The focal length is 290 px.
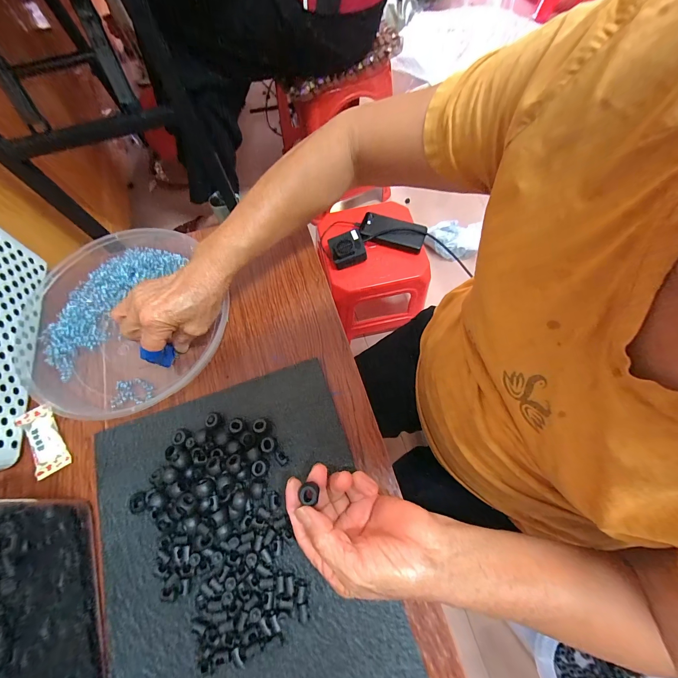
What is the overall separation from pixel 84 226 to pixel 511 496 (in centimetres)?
102.4

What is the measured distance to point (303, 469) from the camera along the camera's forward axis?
0.956 ft

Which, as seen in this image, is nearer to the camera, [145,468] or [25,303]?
[145,468]

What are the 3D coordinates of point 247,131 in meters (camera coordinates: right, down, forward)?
(-0.421, -0.960, 1.352)

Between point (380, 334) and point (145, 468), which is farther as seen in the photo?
point (380, 334)

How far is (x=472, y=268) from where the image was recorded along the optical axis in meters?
1.010

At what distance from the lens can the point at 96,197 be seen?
112.2 centimetres

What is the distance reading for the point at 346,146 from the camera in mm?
290

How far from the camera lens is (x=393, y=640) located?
9.59 inches

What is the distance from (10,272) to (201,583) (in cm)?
40.0

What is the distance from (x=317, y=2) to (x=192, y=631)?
96.4cm

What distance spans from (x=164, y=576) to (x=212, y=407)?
150 millimetres

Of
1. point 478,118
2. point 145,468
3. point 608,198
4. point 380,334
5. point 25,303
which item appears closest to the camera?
point 608,198

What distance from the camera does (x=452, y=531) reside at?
8.82 inches

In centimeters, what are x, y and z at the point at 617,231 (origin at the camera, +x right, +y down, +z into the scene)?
(16.8, -6.5, 17.6)

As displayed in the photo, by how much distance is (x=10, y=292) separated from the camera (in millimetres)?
337

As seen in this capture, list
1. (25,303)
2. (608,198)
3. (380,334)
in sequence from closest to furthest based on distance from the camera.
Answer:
(608,198)
(25,303)
(380,334)

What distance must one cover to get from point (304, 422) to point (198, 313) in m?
0.156

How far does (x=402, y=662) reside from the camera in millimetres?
238

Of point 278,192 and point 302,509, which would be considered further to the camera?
point 278,192

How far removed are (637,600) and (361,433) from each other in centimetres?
24.5

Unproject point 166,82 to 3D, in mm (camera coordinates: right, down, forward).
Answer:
(-367, -546, 622)

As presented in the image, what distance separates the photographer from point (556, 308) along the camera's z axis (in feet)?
0.720
